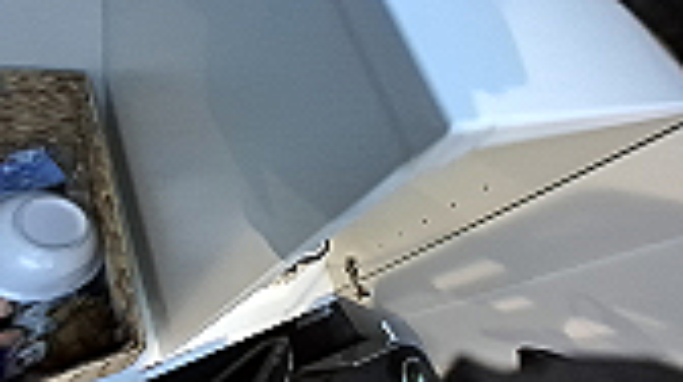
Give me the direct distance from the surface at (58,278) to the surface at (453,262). approximately 602 mm
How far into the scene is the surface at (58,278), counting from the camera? approximately 526 mm
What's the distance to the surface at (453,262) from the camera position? approximately 604 mm
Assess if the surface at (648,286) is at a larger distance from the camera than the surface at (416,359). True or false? false
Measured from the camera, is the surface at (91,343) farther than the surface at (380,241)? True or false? false
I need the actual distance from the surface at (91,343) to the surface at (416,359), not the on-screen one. approximately 541 mm
